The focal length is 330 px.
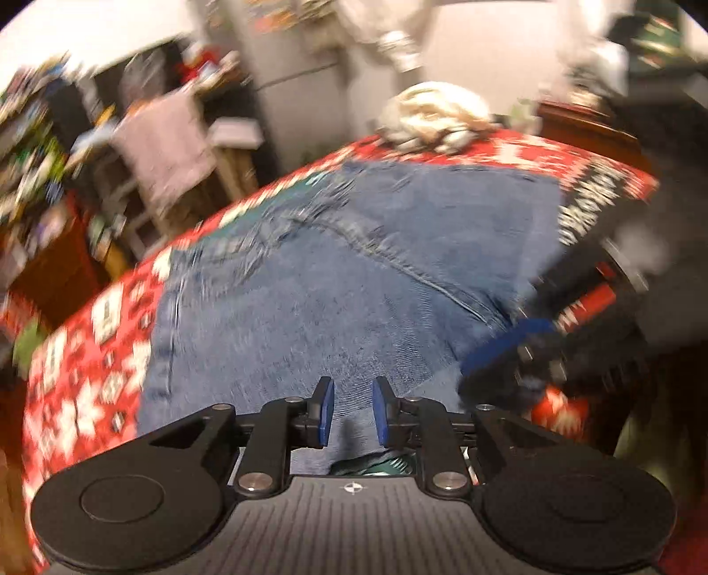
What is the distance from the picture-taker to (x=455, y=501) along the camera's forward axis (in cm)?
5.2

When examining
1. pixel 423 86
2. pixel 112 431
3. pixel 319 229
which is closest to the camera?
pixel 112 431

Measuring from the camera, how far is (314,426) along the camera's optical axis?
0.336 feet

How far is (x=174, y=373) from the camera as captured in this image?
0.261 m

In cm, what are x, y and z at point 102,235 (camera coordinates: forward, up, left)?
(128.6, 36.5, 127.5)

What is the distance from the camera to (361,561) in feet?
0.127

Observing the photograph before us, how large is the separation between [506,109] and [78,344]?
1.629 m

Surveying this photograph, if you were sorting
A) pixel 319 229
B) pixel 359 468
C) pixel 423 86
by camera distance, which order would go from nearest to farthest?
pixel 359 468 < pixel 319 229 < pixel 423 86

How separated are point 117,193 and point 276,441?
1.967 metres

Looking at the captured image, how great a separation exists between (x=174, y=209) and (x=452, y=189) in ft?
5.276

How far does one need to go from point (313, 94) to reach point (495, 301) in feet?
5.988

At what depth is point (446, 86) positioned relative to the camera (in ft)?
1.554

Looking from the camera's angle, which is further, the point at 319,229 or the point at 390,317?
the point at 319,229

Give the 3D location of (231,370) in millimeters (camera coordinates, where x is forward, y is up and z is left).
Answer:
(252, -51, 100)

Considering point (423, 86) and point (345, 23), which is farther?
point (345, 23)

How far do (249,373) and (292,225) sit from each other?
0.206m

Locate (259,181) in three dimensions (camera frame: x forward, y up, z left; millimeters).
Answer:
(1814, 750, 565)

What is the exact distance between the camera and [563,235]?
297mm

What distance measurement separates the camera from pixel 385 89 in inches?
60.66

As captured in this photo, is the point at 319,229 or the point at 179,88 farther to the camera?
the point at 179,88

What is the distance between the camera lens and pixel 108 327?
14.25 inches

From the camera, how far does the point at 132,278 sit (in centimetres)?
44.3
